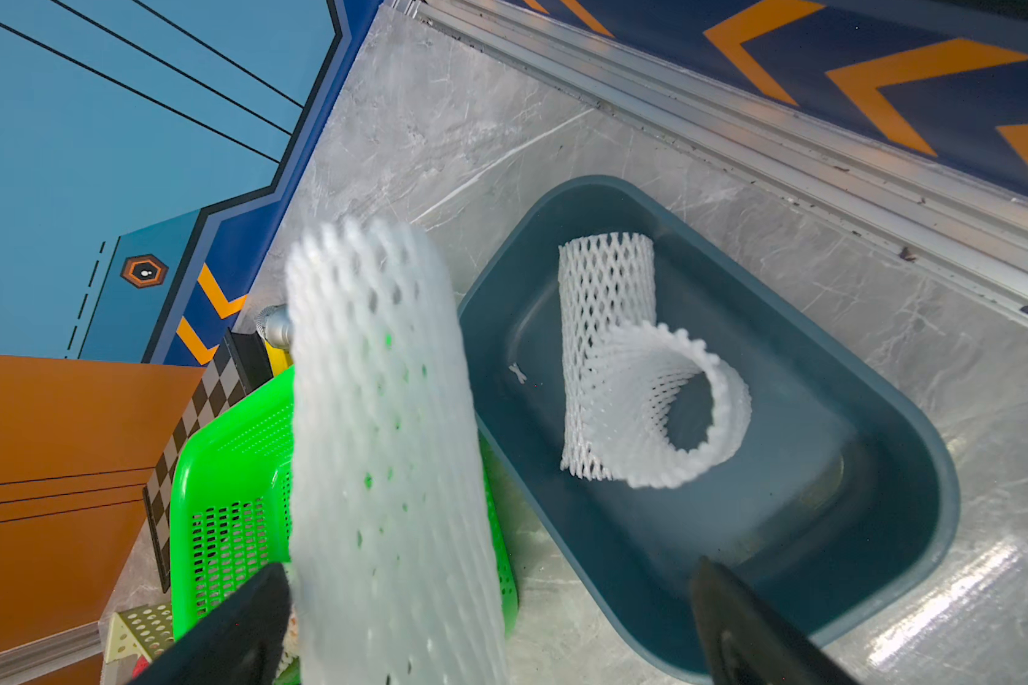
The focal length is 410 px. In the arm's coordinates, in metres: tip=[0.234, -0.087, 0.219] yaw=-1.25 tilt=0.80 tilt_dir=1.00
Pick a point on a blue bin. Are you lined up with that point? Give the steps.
Blue bin: at (840, 532)
Spot straight below the gripper: (670, 474)
Offset right in the picture ≈ 0.083 m
Offset up in the picture ≈ -0.020 m
Picture right, in the arm's axes = (cos(yaw), sin(yaw)) = (cos(-1.25), sin(-1.25)) = (0.315, -0.949)
Picture up, in the arm's axes = (-sin(yaw), cos(yaw)) = (0.949, 0.315)
Move = offset right × picture right + offset up × picture up = 0.083 × (0.315, -0.949) + (-0.020) × (0.949, 0.315) = (0.007, -0.085) m
Goal = tip + move = (0.234, -0.087) + (0.007, -0.085) = (0.241, -0.172) m
Distance to move = √(0.007² + (-0.085)²) = 0.085 m
Lined up (within 0.02 m)? 0.085 ≥ 0.02, so no
